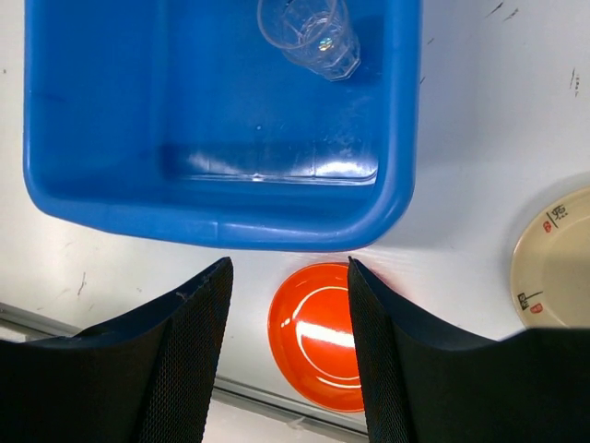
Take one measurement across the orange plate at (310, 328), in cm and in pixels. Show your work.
Real size ≈ 14.2 cm
Opposite edges: (304, 268), (320, 405)
Size in the image = √((320 - 304)² + (405 - 268)²) = 138 px
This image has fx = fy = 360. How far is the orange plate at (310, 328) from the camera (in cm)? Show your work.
Depth = focal length · real size / size in the image = 360 · 14.2 / 138 = 37.0 cm
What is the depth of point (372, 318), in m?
0.093
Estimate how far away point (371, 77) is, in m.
0.349
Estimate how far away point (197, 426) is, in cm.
10.2
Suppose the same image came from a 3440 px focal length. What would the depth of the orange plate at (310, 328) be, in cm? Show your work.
Depth = focal length · real size / size in the image = 3440 · 14.2 / 138 = 354.0 cm
